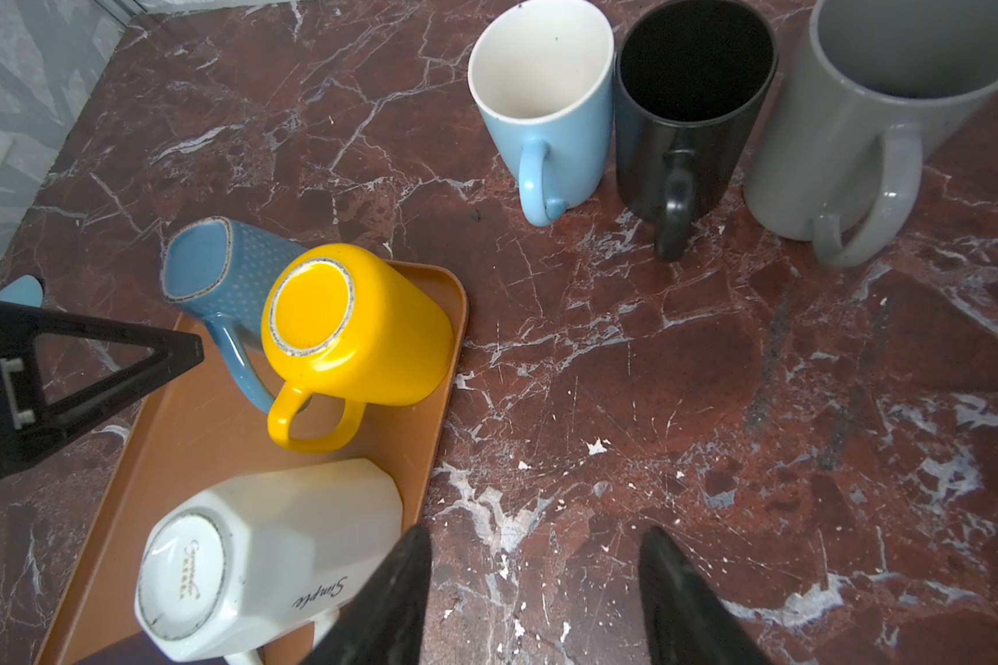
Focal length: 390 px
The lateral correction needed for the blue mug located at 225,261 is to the left.
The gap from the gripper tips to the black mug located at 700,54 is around 266 millimeters.
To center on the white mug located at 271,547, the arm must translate left.
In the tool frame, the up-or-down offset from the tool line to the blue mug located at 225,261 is 16 millimeters up.
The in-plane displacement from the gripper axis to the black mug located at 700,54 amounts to 106 millimeters right and 117 millimeters up.
